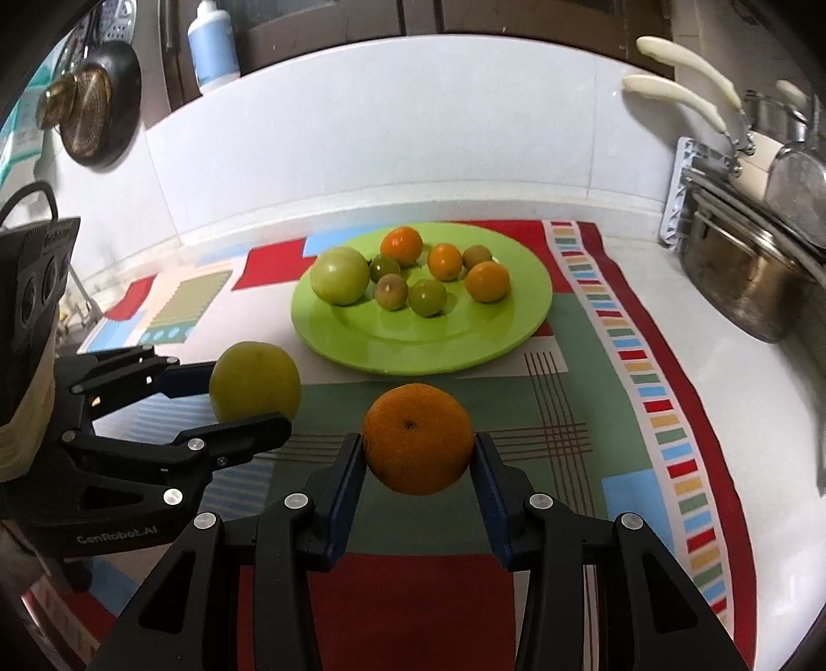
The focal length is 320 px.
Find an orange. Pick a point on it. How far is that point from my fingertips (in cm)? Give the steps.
Where the fingertips would meet: pixel (420, 441), depth ≈ 12.9 cm
Orange: pixel (417, 432), depth ≈ 10.0 cm
Forward = object depth - fingertip depth = 10.0 - 12.9 = -2.9 cm
Right of the fingertips ≈ -0.1 cm
Down from the fingertips ≈ -1.2 cm
Total distance = sqrt(forward^2 + right^2 + down^2) = sqrt((-2.9)^2 + (-0.1)^2 + (-1.2)^2) = 3.1 cm
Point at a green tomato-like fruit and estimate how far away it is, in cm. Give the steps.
Pixel: (339, 273)
Edge pixels: (326, 302), (353, 249)
Size in pixels = sqrt((353 - 326)^2 + (302 - 249)^2) = 59 px
Physical size ≈ 4.8 cm
Distance from the camera = focal length * physical size / size in pixels = 320 * 4.8 / 59 = 26.0 cm
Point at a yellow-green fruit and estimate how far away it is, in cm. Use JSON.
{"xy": [253, 378], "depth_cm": 13.0}
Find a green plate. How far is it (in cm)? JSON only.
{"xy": [362, 336], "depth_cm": 23.1}
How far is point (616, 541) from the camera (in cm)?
5.8
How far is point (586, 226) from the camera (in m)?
0.319
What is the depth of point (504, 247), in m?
0.291
